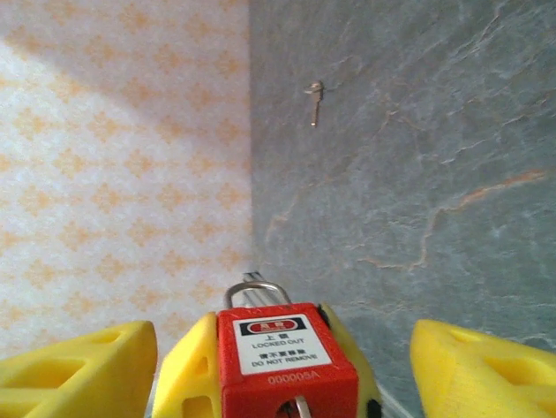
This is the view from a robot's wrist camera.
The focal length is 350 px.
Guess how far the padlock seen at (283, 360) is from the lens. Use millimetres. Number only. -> 102
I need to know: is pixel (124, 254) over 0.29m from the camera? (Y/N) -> Y
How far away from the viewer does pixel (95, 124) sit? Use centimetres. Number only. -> 66.9
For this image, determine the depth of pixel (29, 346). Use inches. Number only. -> 26.0
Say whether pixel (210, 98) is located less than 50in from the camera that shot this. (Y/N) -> Y
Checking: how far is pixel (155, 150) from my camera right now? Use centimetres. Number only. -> 71.1
